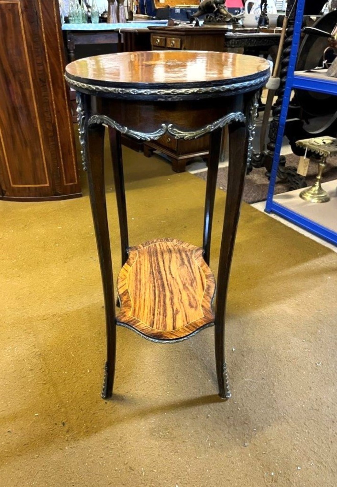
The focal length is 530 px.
Question: How far does the camera sit from the polished wooden tabletop?
a) 7 ft
b) 2 ft
c) 4 ft
Answer: c)

Question: What's the distance from my viewpoint to the cabriole leg at (228, 243)?
a) 2 ft
b) 4 ft
Answer: b)

Question: What is the depth value of the point at (141, 345)?
a) 9 ft
b) 3 ft
c) 16 ft
d) 5 ft
Answer: d)

Question: Is the brass decorative trim at (172, 91) out past 2 ft from the camera?
a) Yes
b) No
Answer: a)

Question: Tell me the distance from the viewpoint to the point at (271, 301).
a) 6 ft
b) 10 ft
c) 17 ft
Answer: a)

Question: Guess how far the point at (319, 384) is from the lens.
a) 18 ft
b) 9 ft
c) 5 ft
Answer: c)

